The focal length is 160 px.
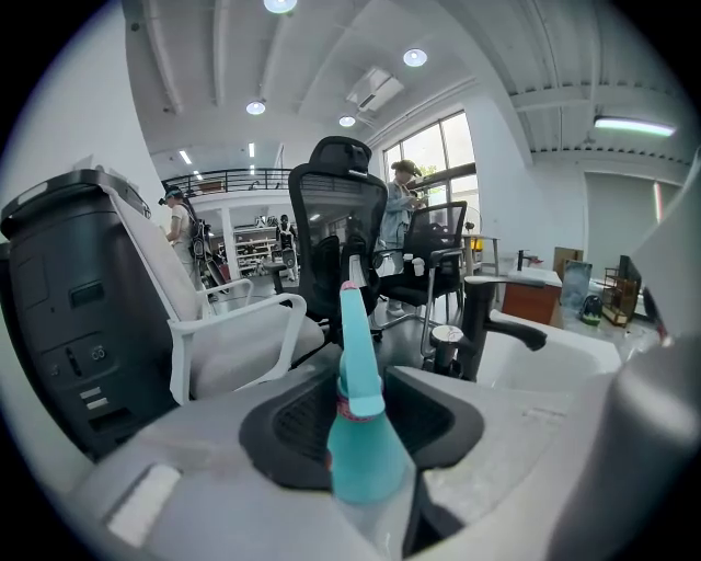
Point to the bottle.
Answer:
(358, 438)

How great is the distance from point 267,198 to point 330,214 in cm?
517.8

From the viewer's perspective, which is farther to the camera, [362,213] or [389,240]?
[389,240]

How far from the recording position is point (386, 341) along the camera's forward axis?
3.737 feet

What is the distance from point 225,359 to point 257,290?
10.014ft

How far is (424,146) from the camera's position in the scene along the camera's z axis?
3.755m

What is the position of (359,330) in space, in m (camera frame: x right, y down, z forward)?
(0.003, 0.028, 0.097)

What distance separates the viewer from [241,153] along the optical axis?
3812 millimetres

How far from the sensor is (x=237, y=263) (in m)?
4.316

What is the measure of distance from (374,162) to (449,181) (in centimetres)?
283.5

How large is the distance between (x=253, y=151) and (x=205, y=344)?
640.4 cm

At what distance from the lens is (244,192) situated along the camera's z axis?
13.367 feet

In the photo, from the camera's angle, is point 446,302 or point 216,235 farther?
point 216,235

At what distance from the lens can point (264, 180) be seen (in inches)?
172.78

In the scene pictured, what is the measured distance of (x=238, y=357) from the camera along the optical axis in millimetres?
357

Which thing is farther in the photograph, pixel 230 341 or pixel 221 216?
pixel 221 216

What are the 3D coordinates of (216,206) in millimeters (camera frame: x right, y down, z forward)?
(-4073, -2274, 3767)

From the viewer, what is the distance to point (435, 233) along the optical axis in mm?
1036
